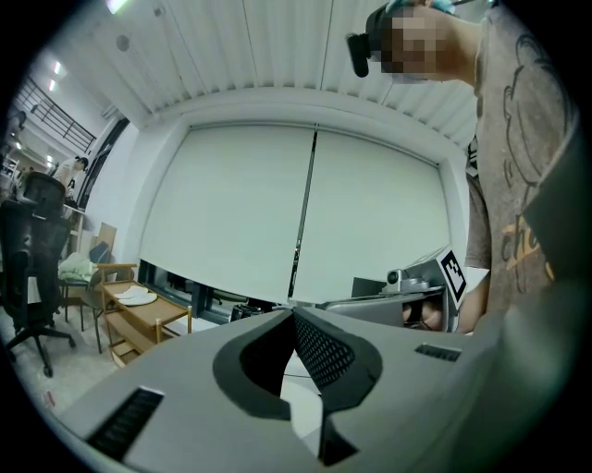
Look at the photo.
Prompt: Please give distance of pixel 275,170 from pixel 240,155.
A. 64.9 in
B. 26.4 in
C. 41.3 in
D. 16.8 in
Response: D

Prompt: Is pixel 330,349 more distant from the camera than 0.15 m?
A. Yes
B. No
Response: B

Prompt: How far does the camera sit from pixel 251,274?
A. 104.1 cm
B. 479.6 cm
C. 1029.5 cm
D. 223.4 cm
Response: A

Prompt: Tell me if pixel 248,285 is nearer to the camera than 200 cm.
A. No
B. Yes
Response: B

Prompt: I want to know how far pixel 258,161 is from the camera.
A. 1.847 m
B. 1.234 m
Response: B

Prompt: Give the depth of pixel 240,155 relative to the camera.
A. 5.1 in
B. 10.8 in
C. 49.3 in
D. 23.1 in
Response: C

